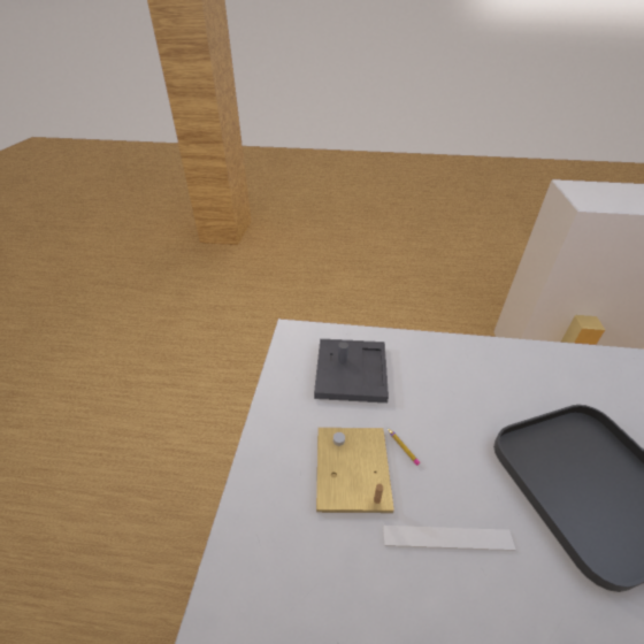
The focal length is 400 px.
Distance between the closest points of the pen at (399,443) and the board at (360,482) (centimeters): 1
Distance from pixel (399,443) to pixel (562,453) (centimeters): 31
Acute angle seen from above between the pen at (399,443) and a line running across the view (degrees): 59
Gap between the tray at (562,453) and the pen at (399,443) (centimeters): 15
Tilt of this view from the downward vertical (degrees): 50
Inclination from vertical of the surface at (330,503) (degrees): 89
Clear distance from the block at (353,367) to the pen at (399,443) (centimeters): 7
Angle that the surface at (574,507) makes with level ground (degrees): 0
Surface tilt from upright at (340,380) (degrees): 90
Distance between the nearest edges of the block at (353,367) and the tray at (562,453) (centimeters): 22
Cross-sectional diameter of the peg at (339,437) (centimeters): 2
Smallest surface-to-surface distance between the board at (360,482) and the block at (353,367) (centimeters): 7
